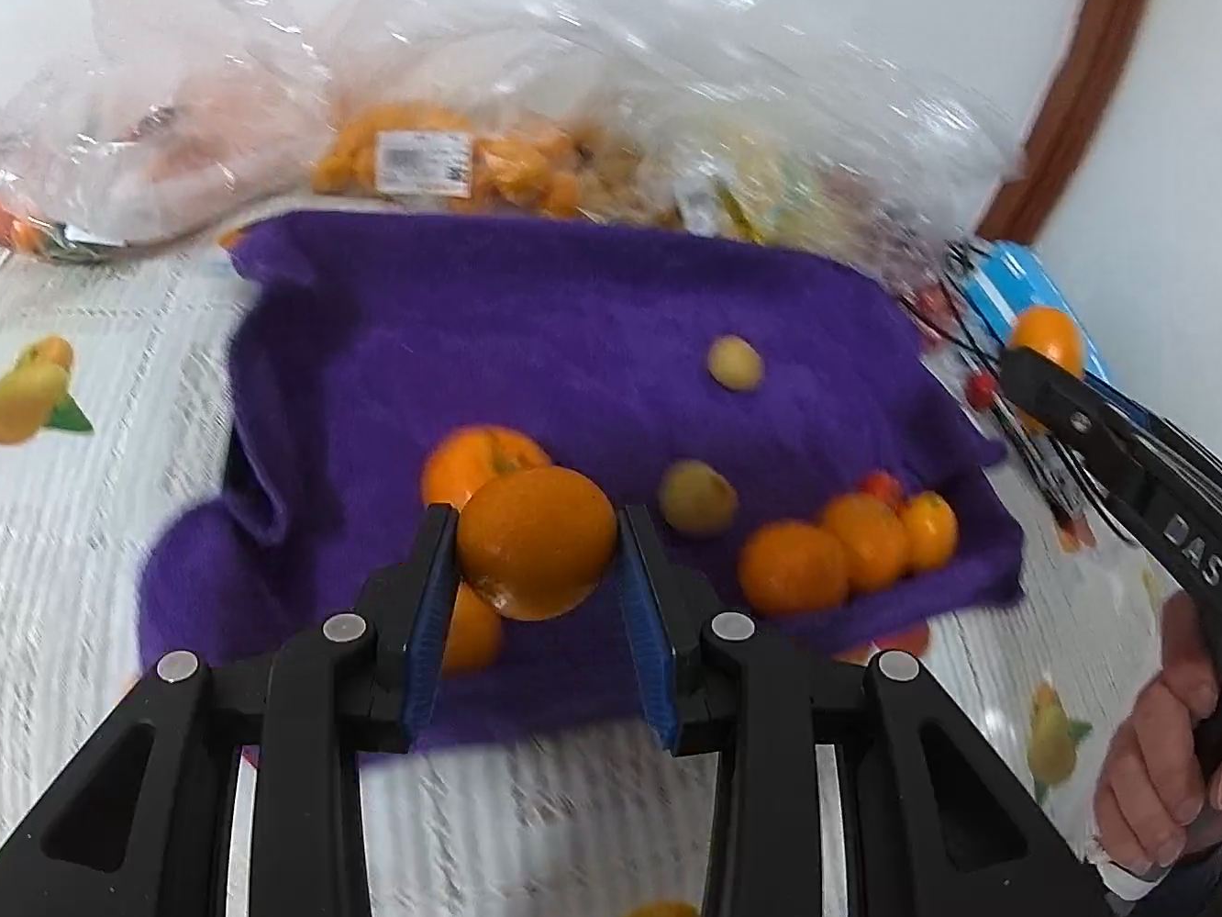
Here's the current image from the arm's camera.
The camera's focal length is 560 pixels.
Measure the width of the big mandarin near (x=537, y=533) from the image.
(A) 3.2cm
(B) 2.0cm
(A)
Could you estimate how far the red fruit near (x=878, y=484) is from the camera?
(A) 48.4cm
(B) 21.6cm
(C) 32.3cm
(B)
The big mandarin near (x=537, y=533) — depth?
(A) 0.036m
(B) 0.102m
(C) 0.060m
(B)
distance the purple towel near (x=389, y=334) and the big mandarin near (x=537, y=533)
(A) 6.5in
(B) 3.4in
(A)
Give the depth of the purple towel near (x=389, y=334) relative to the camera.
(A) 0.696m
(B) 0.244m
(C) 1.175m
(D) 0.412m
(B)
